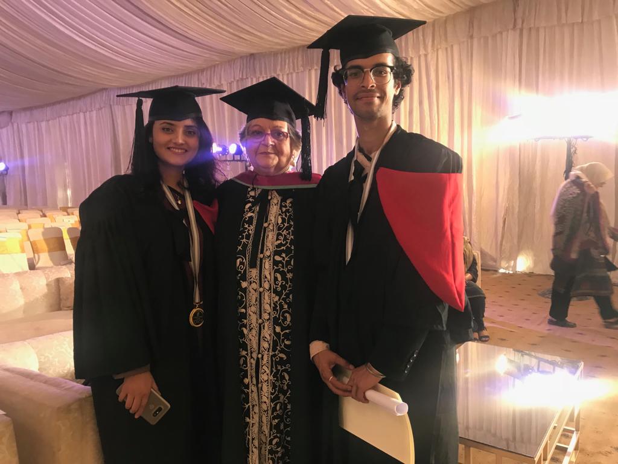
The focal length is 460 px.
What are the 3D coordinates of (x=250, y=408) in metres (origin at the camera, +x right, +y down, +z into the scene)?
(-0.21, 0.62, 1.63)

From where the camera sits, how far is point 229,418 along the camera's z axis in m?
1.59

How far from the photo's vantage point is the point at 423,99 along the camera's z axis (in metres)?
7.14

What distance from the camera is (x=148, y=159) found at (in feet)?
5.38

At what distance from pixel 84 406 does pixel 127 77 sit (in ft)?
34.0

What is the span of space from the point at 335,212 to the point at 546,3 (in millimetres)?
6109

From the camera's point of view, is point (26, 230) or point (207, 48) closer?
point (26, 230)

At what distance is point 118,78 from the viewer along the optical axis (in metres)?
10.4

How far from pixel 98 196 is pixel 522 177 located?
20.3ft

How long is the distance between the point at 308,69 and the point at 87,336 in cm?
772

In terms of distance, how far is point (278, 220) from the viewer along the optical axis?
1624mm

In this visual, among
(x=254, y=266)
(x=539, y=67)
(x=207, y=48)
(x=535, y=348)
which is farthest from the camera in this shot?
(x=207, y=48)

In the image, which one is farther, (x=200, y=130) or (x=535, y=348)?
(x=535, y=348)

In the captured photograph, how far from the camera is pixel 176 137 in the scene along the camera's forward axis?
167 centimetres

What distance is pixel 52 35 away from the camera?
7.73m

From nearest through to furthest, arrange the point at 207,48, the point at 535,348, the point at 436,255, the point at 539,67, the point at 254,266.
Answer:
the point at 436,255
the point at 254,266
the point at 535,348
the point at 539,67
the point at 207,48

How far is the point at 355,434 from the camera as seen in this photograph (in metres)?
1.33

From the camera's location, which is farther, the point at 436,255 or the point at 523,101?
the point at 523,101

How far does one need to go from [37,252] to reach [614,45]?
6671 millimetres

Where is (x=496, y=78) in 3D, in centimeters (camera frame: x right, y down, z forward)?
(264, -216, 646)

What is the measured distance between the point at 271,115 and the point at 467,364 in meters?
1.80

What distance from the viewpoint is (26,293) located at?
3221mm

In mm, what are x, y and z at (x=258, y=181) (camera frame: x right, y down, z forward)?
(-191, -188, 1715)
